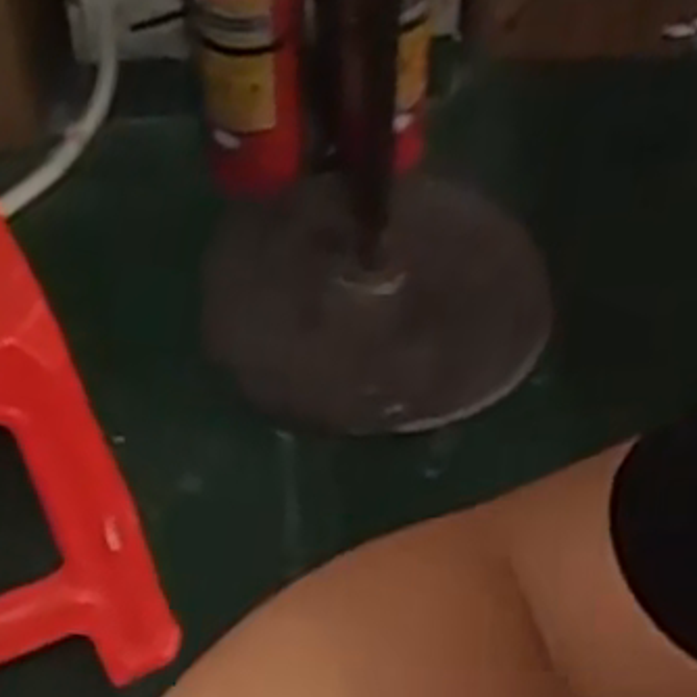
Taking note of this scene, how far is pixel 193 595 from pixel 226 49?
680mm

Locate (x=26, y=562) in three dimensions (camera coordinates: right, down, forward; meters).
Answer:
(-0.345, 0.230, 1.446)

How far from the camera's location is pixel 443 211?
5.277 ft

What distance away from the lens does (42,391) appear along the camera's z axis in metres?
1.09

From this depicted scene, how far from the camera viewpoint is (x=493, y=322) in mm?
1533

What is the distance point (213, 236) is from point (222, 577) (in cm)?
51.4

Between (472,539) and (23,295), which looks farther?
(23,295)

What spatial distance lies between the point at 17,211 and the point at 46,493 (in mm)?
684

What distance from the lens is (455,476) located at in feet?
5.14

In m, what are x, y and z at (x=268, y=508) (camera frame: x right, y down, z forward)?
(-0.088, 0.174, 1.500)

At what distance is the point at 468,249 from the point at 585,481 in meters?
1.14

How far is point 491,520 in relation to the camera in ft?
1.31

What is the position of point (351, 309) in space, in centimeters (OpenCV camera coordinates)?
(0.2, -4.3, 159.9)

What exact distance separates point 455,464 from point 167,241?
19.20 inches

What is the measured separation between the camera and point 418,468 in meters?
1.56

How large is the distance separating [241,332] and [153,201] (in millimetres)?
204

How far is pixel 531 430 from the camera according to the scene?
63.67 inches

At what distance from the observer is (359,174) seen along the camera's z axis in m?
1.80

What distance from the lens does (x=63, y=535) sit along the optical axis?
1199 mm
